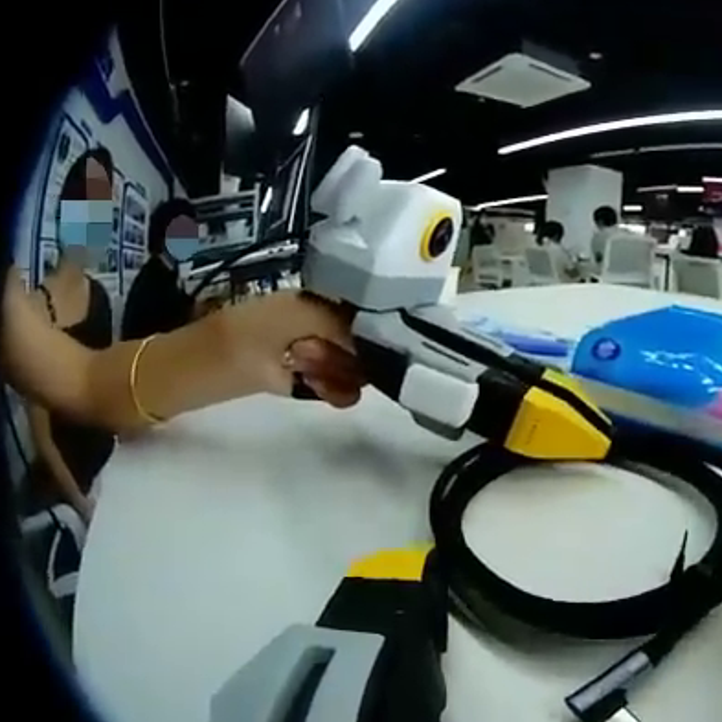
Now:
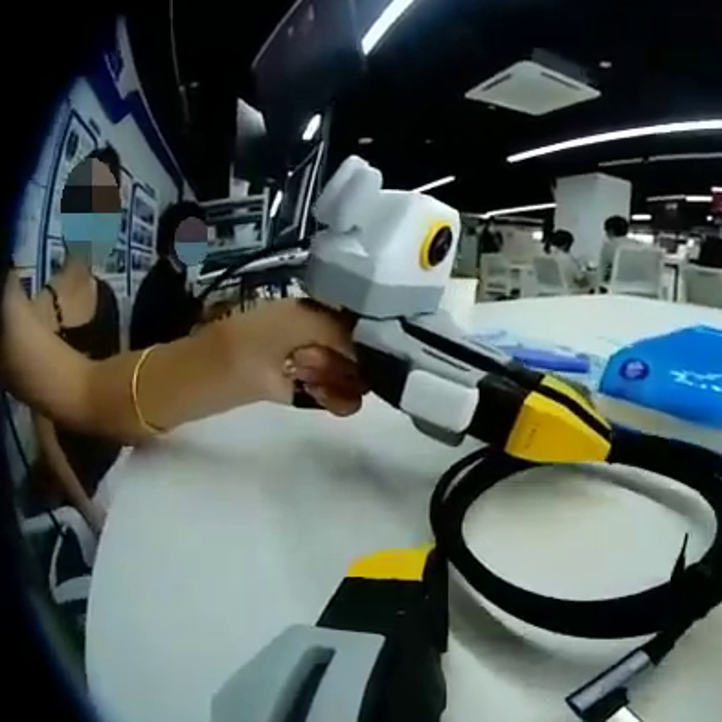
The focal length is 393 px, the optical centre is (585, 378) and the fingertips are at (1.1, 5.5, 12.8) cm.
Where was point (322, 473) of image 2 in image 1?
[321, 464]
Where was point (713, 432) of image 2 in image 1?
[682, 411]
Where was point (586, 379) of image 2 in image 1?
[563, 361]
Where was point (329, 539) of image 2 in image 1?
[328, 531]
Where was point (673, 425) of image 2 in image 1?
[643, 404]
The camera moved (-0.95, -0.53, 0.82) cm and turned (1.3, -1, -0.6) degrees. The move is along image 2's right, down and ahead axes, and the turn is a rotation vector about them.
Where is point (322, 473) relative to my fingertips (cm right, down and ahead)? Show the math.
In image 1: (321, 464)
Lens distortion: too large to triangulate
Depth ≈ 18.8 cm
Right of the camera ≈ -15.5 cm
Down from the camera ≈ 5.5 cm
Offset = (right, down, depth) - fingertips = (-15.5, 5.5, 18.8) - (1.1, 5.5, 12.8) = (-16.6, 0.0, 6.0) cm
Between the fingers? no
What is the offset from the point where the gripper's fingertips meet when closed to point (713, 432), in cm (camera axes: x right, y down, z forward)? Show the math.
In image 1: (682, 411)
Lens distortion: too large to triangulate
Depth ≈ 20.9 cm
Right of the camera ≈ 7.1 cm
Down from the camera ≈ 3.0 cm
Offset = (right, down, depth) - fingertips = (7.1, 3.0, 20.9) - (1.1, 5.5, 12.8) = (6.0, -2.5, 8.1) cm
Between the fingers? no
